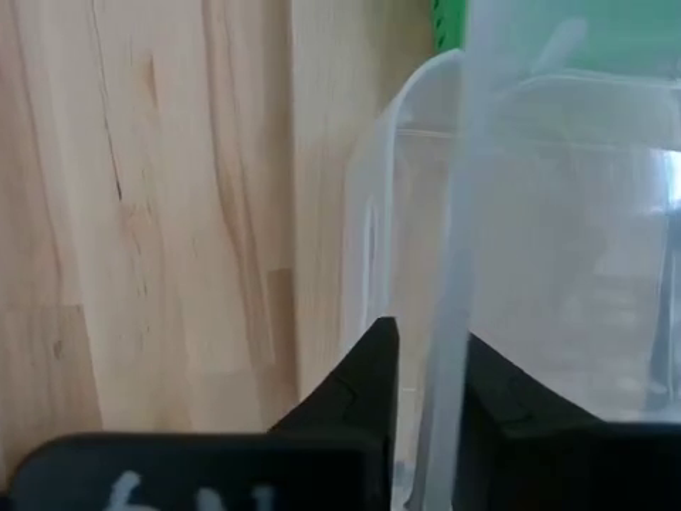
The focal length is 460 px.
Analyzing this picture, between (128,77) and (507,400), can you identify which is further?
(128,77)

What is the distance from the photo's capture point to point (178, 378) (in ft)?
0.81

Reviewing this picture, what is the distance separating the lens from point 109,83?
221 mm

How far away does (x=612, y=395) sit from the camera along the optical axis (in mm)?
272

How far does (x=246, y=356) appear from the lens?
0.25 metres

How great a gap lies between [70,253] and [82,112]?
0.218 ft

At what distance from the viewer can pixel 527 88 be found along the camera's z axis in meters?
0.24

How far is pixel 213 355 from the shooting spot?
250 mm

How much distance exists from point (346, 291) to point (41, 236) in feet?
0.48

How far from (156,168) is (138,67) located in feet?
0.15

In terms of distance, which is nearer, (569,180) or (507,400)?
(507,400)

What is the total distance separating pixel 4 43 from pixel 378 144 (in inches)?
6.70

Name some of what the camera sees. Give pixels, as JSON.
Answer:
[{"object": "clear basket", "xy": [571, 243]}]

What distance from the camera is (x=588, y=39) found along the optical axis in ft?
0.79

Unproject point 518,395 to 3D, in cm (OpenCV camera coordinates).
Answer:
(2.6, 2.0, 6.6)

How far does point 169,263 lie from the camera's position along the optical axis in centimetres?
23.9

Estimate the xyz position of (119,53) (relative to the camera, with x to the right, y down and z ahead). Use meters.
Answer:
(-0.103, -0.094, 0.220)
